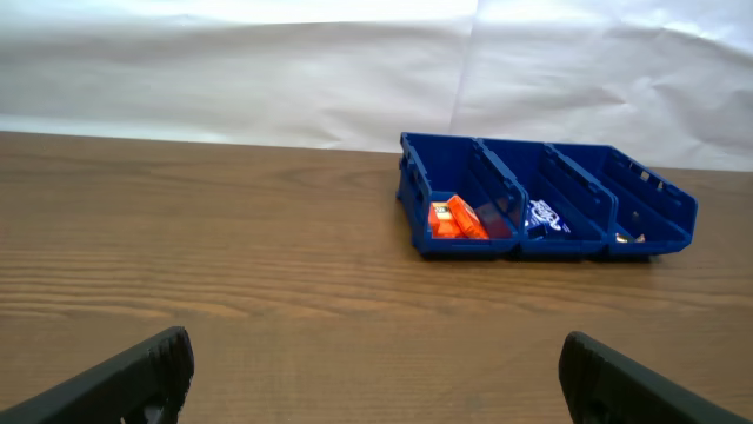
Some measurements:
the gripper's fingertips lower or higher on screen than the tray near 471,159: Lower.
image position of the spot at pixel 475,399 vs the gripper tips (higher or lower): Lower.
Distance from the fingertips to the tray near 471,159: 41.9 centimetres.
